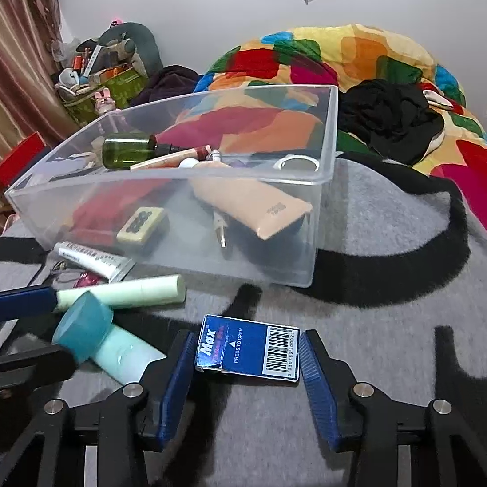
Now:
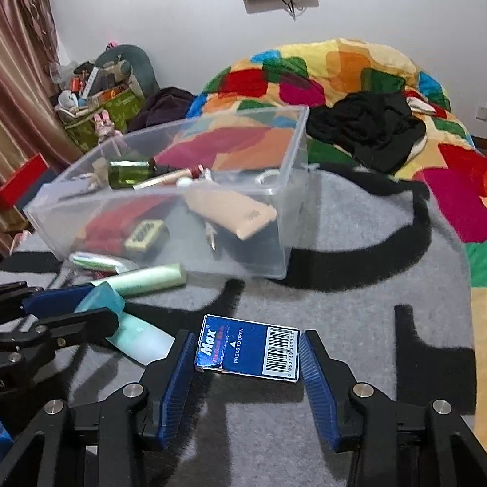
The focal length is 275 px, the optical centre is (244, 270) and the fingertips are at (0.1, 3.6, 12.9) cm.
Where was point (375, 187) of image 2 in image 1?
[408, 183]
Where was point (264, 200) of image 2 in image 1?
[290, 191]
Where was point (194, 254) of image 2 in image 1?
[199, 251]
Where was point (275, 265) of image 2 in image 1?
[300, 270]
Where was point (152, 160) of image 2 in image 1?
[153, 138]
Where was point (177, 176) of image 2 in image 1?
[180, 156]
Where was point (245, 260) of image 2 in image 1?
[262, 261]
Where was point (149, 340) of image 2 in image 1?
[138, 358]
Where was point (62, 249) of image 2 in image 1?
[48, 237]
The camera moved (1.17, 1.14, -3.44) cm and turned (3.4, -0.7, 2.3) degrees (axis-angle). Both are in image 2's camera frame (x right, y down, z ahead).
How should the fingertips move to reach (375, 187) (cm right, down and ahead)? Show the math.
Same point in image 1: (408, 183)
Lens distortion: too large to triangulate
Estimated depth ≈ 21.8 cm
Right of the camera ≈ 11.7 cm
Down from the camera ≈ -7.5 cm
Offset = (right, down, depth) - fingertips = (11.7, -7.5, 21.8) - (0.1, 3.6, 12.9) = (11.6, -11.1, 8.9) cm
Between the fingers? no
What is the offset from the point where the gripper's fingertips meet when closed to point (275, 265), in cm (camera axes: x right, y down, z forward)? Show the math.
Same point in image 1: (300, 270)
Lens distortion: small
With the camera's turn undone = (300, 270) rotated by (-3.4, 0.7, -2.3) degrees = (304, 284)
Parallax in x = 304 - 275 = 29 px
Pixels from centre = 304 - 244 = 60 px
Depth = (focal length · move right - pixels from centre · move ahead) / parallax = (275 · 1.17 - 60 · (-3.44)) / 29 = (321.75 - (-206.4)) / 29 = 528.15 / 29 = 18.2 cm
Right of the camera = (x - centre x) · depth / focal length = (275 - 244) · 18.2 / 275 = 2.1 cm
Down from the camera = (y - centre y) · depth / focal length = (265 - 270) · 18.2 / 275 = -0.3 cm
Offset = (right, down, depth) - fingertips = (2.1, -0.3, 18.2) - (0.1, 3.6, 12.9) = (2.0, -3.9, 5.3) cm
Between the fingers? no
